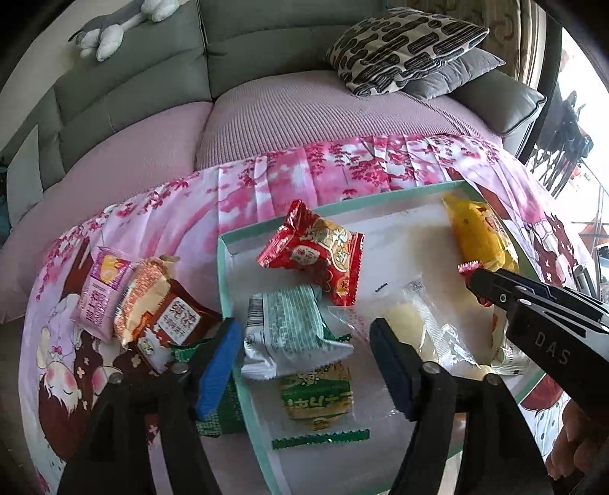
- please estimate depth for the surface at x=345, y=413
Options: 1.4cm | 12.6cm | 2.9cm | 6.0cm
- 12.6cm
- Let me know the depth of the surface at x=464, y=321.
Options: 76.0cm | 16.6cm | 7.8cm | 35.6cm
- 16.6cm
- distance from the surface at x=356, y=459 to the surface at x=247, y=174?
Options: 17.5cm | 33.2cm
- 33.2cm
